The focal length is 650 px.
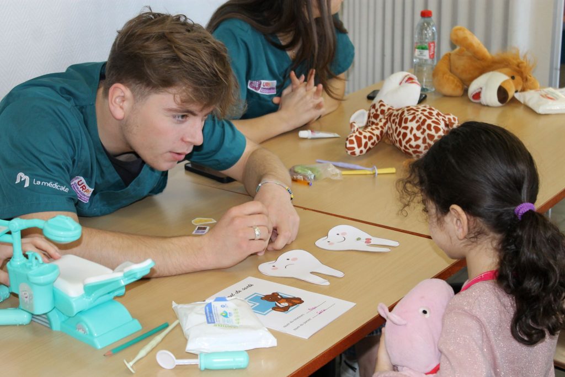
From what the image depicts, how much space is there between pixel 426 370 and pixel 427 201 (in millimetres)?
292

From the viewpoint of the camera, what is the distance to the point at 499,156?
104cm

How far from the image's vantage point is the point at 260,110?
2277 mm

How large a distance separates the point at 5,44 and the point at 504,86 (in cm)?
172

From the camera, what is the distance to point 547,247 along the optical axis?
0.99m

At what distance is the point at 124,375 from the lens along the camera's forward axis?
995mm

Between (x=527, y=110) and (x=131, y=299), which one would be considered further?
(x=527, y=110)

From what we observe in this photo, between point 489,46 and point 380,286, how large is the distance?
8.19 feet

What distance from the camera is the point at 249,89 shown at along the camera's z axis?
222cm

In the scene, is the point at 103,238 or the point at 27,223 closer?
the point at 27,223

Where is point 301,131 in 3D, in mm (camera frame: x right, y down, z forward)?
(64, -194, 2176)

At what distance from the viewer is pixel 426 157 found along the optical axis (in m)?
1.14

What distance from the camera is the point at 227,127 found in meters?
1.80

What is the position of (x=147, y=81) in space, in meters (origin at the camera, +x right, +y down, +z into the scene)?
(-0.29, -0.23, 1.36)

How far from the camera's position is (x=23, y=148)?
1.33 m

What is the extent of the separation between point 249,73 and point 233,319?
4.18ft

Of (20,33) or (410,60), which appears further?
(410,60)

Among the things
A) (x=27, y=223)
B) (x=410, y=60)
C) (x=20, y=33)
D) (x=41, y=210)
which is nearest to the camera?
(x=27, y=223)

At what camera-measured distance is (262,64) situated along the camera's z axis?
2.19 metres

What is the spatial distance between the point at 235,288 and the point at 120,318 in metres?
0.24

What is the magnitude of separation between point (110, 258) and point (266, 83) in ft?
3.58

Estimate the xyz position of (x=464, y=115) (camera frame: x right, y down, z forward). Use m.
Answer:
(0.63, -0.26, 2.25)

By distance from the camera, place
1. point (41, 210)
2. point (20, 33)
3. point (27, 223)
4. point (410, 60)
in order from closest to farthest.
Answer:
point (27, 223) → point (41, 210) → point (20, 33) → point (410, 60)
